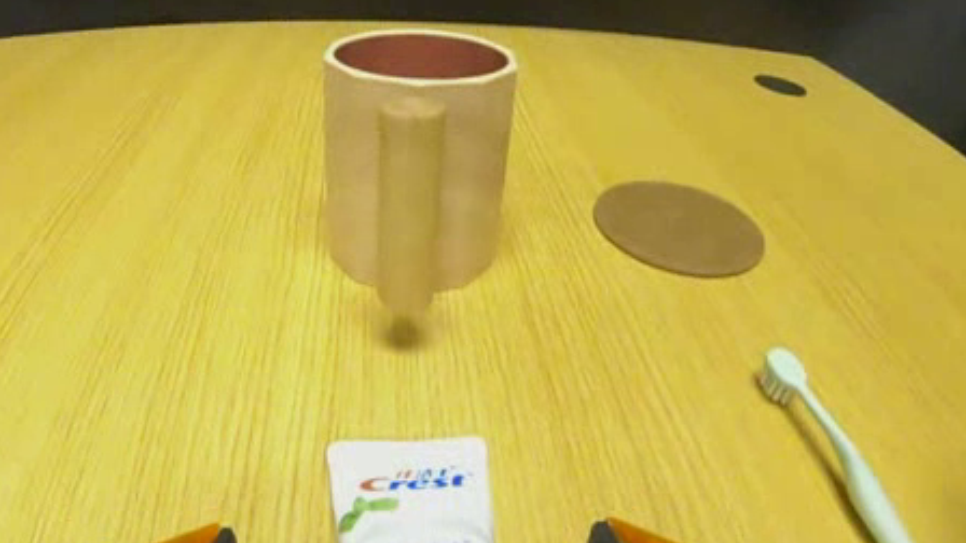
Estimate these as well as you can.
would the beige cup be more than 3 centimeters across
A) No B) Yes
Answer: B)
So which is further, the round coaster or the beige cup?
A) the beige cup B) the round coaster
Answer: B)
